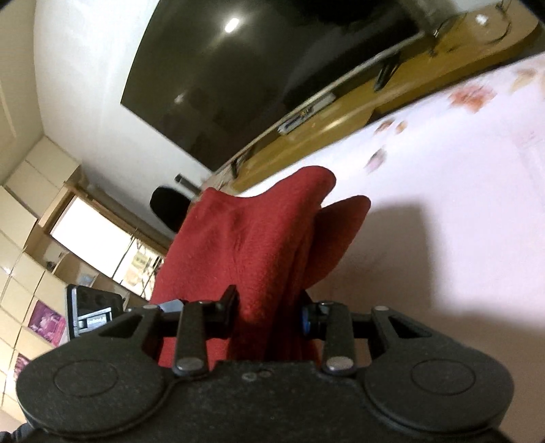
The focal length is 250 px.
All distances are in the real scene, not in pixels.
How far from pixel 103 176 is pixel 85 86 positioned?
117.8 centimetres

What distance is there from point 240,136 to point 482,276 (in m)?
1.051

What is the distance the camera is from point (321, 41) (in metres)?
0.607

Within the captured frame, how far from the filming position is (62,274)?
6.946 feet

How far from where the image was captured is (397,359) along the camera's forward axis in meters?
0.053

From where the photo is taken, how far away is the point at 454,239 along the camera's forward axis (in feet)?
0.559

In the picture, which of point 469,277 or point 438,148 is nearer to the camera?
point 469,277

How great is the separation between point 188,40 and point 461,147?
90.2 centimetres

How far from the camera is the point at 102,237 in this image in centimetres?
257.4

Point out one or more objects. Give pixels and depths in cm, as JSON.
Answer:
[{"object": "low wooden bench", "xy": [323, 119], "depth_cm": 77.2}, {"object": "pale pink sheet", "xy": [460, 170], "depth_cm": 19.7}, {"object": "large dark screen", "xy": [238, 78], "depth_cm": 80.7}]

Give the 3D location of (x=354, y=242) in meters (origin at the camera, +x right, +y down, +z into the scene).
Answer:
(0.086, 0.022, 0.255)

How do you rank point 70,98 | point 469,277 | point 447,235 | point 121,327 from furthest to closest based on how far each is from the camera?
point 70,98
point 447,235
point 469,277
point 121,327

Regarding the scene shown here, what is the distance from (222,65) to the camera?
77.6 cm

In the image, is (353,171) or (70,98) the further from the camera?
(70,98)

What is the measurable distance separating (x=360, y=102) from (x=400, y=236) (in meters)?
0.573

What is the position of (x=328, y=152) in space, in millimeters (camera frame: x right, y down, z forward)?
(97, -119, 420)

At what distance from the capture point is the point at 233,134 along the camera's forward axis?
1.059 m

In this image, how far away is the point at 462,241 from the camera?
0.163 metres
